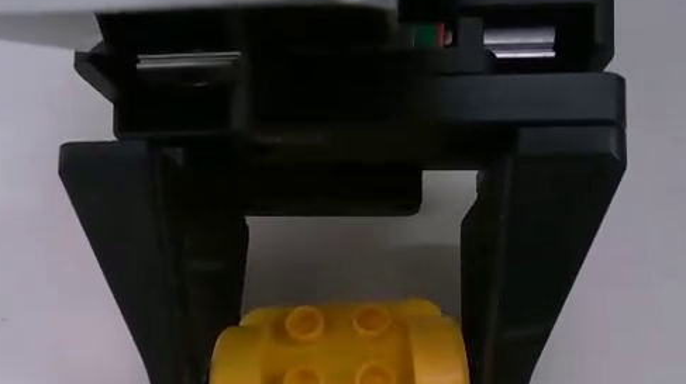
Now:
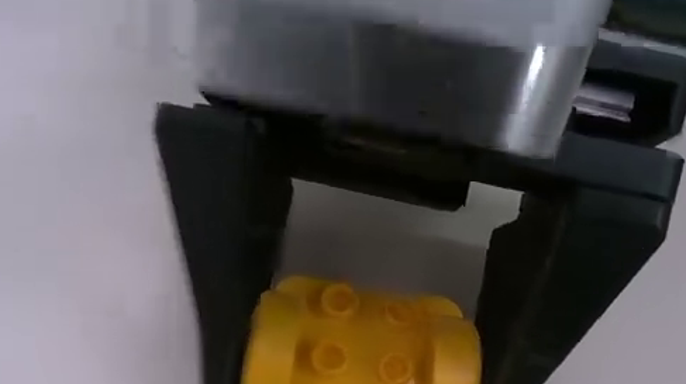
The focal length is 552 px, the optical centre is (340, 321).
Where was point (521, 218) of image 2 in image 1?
[479, 198]
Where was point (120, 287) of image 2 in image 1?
[92, 358]
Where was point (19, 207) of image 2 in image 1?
out of view
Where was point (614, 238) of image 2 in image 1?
[561, 182]
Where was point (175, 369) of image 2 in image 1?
out of view
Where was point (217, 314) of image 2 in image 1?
[170, 357]
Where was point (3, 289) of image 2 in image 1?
out of view
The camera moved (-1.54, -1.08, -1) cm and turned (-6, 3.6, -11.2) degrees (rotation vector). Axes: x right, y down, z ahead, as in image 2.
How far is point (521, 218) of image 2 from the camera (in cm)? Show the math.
Match in image 1: (479, 198)
Lens distortion: small
Corrected for the turn = (479, 198) rotated by (6, -3.6, 11.2) degrees = (473, 165)
Shift in y = 165 - 218 = -53 px
Pixels from centre = 165 - 321 = -156 px
Depth = (focal length × move down - pixels from centre × move ahead) / shift = (552 × (-1.08) - (-156) × (-1)) / (-53) = (-596.16 - 156) / (-53) = -752.16 / (-53) = 14.2 cm
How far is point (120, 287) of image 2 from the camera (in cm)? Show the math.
Match in image 1: (92, 358)
Lens distortion: small
Corrected for the turn = (92, 358) rotated by (6, -3.6, 11.2) degrees = (52, 247)
Shift in x = 52 - 120 = -68 px
Pixels from centre = 52 - 340 = -288 px
Depth = (focal length × move right - pixels from centre × move ahead) / shift = (552 × (-1.54) - (-288) × (-1)) / (-68) = (-850.08 - 288) / (-68) = -1138.08 / (-68) = 16.7 cm
